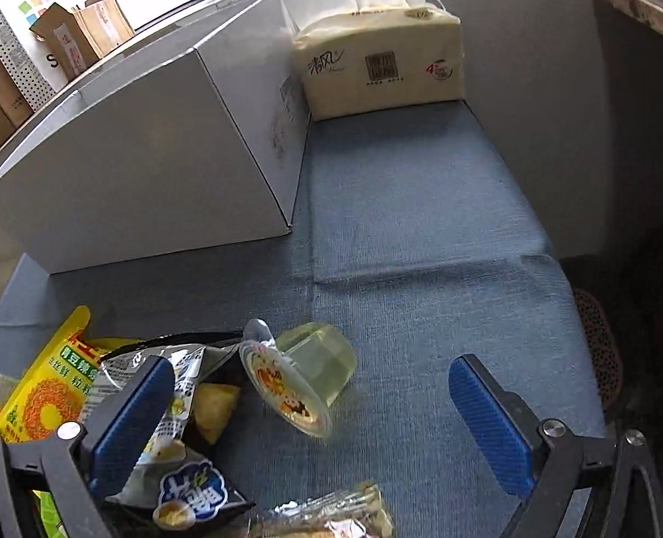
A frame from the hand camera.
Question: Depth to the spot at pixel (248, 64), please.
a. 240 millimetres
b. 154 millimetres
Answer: b

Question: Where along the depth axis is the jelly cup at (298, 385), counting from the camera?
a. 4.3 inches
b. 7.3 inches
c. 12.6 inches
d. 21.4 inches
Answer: a

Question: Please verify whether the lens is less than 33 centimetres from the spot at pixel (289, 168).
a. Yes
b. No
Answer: a

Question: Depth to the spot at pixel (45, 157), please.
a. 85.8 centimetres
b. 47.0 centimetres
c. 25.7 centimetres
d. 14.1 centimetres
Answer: d

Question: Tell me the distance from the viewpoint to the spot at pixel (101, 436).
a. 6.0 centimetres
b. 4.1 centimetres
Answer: a

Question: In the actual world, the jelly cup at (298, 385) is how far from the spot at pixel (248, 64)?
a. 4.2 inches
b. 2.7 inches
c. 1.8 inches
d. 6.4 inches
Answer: d

